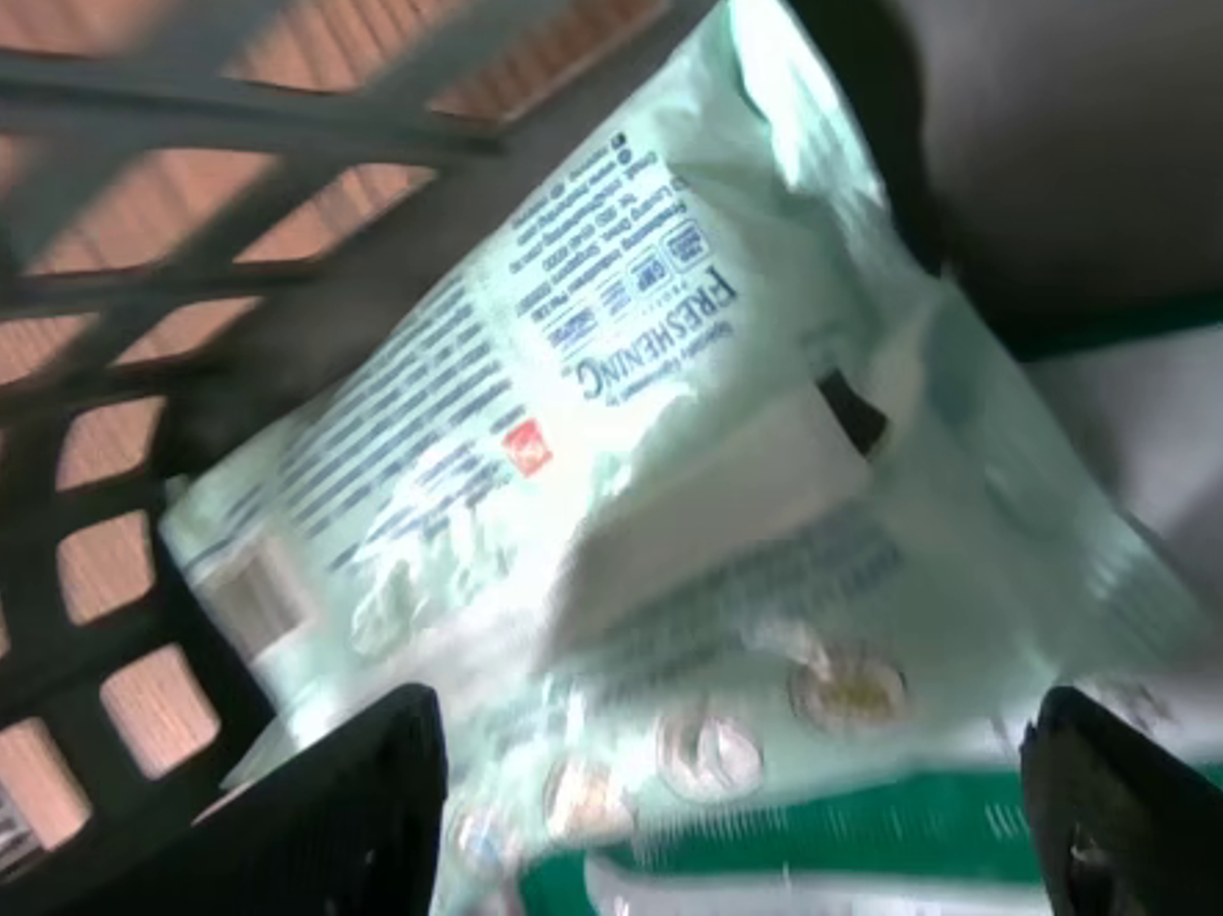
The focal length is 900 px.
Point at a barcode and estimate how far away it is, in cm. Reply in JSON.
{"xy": [255, 601], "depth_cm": 12.3}
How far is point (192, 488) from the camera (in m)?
0.13
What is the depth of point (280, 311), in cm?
12.8
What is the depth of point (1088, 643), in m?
0.09
